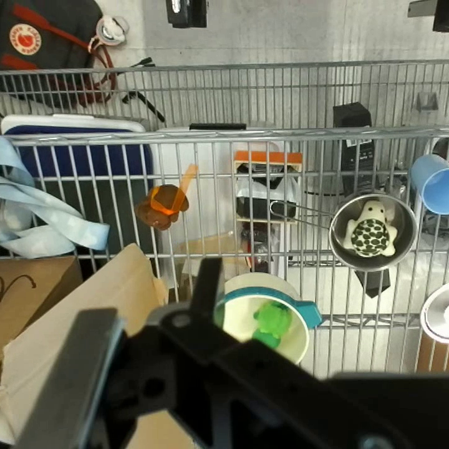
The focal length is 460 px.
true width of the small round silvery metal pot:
0.100 m.
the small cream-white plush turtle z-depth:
0.547 m.
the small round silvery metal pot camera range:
0.554 m.
